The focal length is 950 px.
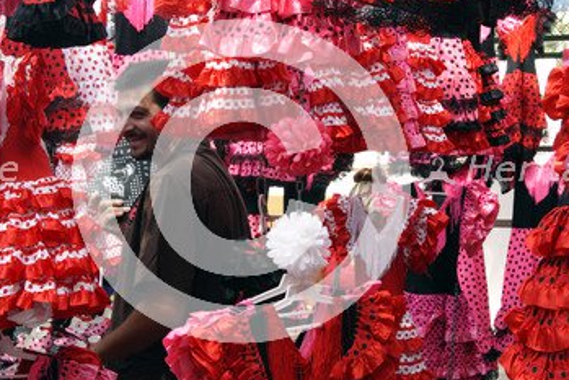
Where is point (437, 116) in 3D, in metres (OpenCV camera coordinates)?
(0.56, -0.27, 3.49)

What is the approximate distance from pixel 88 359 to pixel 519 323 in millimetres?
1198

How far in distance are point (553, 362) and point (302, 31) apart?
3.32 ft

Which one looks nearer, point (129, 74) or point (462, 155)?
point (129, 74)

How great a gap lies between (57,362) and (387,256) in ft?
4.06

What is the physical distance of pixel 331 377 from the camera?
2161 millimetres

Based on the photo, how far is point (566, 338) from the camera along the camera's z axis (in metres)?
2.12

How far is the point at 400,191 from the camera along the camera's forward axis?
3.34 metres

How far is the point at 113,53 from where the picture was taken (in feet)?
12.2

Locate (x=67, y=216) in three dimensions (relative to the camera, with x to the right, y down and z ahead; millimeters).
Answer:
(-584, 70, 2523)

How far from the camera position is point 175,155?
2.82m

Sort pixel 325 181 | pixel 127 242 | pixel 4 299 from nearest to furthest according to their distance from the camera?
1. pixel 4 299
2. pixel 127 242
3. pixel 325 181

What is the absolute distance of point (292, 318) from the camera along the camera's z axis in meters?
2.17

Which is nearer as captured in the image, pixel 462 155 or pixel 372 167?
pixel 372 167

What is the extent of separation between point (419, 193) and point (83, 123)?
4.33 feet

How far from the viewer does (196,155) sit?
282 cm

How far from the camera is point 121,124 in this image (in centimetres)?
298

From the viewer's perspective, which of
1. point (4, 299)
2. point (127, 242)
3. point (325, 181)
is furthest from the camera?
point (325, 181)

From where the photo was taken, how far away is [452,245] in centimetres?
458

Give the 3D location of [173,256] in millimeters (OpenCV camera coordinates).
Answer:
(-326, 197, 2770)

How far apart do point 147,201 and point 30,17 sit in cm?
71

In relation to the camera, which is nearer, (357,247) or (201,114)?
(201,114)

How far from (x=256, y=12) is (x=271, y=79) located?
0.58 ft
